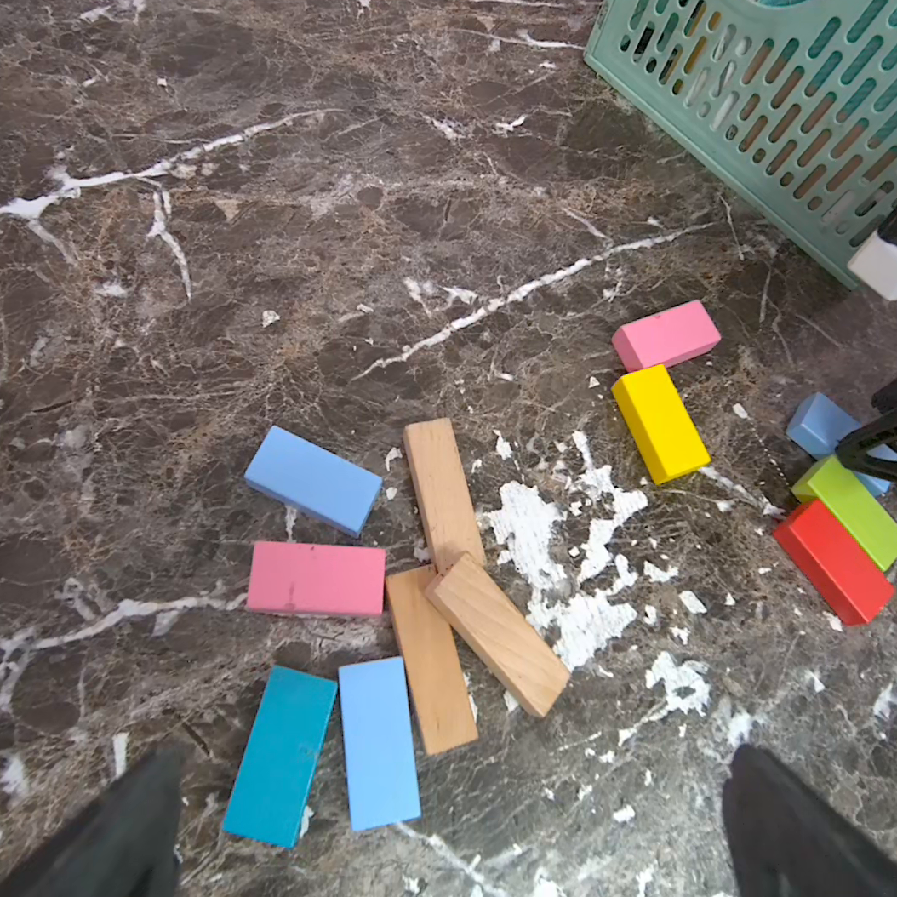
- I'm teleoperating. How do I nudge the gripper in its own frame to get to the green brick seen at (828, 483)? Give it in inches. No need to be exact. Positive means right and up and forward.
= (+8, -3, +9)
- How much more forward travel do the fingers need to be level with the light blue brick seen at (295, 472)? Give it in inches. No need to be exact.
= 7
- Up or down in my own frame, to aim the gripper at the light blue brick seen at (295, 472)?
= down
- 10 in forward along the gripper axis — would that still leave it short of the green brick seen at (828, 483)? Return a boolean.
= False
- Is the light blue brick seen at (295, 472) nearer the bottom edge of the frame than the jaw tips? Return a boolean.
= False
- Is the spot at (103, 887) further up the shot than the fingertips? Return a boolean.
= False
